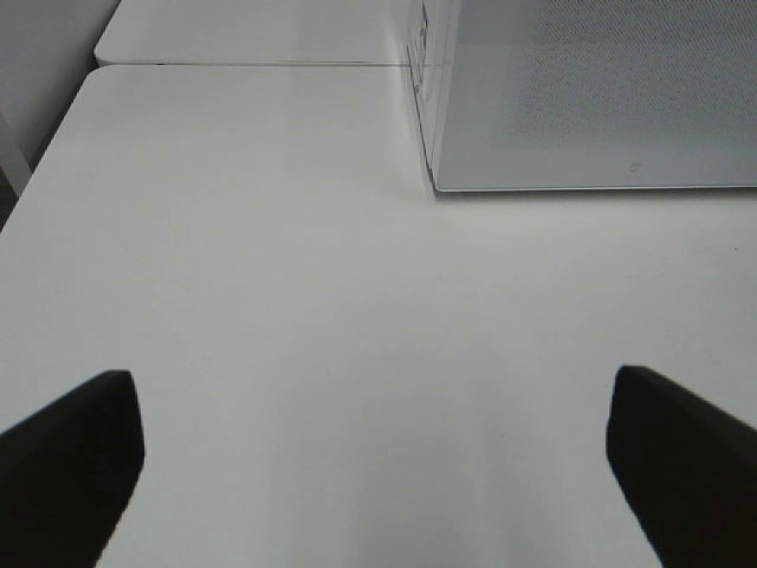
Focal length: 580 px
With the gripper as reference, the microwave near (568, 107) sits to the right.
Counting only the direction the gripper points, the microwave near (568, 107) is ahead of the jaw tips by 361 millimeters.
